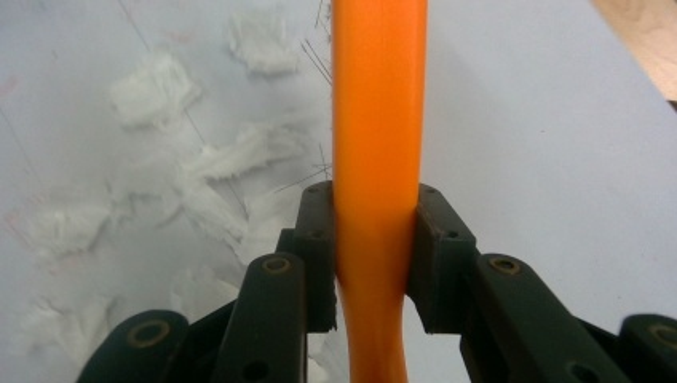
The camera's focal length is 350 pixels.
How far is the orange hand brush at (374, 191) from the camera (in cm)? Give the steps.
True span ≈ 2.1 cm
Opposite edges: (334, 191), (417, 191)
Span in pixels = 417 - 334 = 83 px
Distance from the camera = focal length · true span / span in pixels = 350 · 2.1 / 83 = 8.9 cm
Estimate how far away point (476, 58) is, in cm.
24.1
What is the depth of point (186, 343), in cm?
5.7
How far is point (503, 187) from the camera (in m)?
0.226
